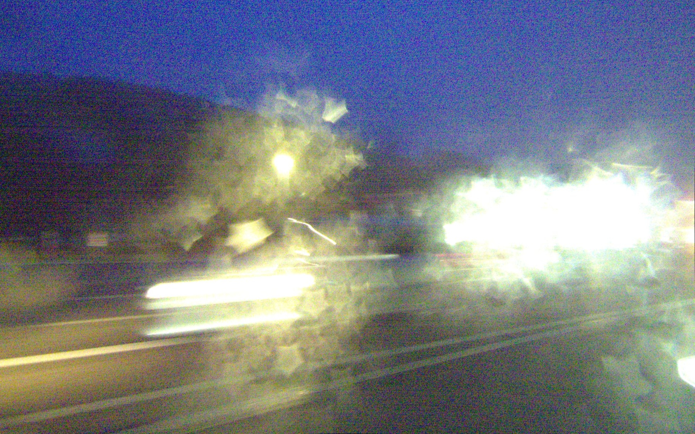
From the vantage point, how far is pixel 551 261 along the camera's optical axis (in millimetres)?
12216

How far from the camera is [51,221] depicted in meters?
64.6

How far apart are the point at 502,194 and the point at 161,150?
4021 centimetres

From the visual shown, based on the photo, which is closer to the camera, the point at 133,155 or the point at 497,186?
the point at 497,186

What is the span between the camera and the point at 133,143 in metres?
44.1

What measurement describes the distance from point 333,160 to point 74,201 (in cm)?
5583

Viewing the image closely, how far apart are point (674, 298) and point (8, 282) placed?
42.2 feet

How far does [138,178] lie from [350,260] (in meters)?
51.1

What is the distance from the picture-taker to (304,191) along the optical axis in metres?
50.8

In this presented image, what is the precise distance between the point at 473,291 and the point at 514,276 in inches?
34.1

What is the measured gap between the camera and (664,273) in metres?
9.87

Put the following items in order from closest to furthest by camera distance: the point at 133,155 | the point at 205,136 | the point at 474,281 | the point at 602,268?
the point at 474,281, the point at 602,268, the point at 205,136, the point at 133,155

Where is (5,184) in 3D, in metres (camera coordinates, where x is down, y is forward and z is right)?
(-6.24, 66.42, -64.21)

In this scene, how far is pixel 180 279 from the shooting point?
299 inches

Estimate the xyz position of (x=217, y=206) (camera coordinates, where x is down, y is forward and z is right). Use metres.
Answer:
(-1.39, 39.53, -14.70)

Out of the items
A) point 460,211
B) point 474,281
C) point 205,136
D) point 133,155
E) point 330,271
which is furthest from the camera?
point 133,155

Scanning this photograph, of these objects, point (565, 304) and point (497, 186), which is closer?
point (565, 304)

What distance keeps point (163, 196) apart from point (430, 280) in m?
37.5

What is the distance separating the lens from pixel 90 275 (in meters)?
7.77

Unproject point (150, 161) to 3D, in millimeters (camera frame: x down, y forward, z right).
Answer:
(-6843, 43298, -24332)

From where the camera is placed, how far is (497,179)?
36.5m

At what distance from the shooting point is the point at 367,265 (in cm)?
467

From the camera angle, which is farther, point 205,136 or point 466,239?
point 205,136
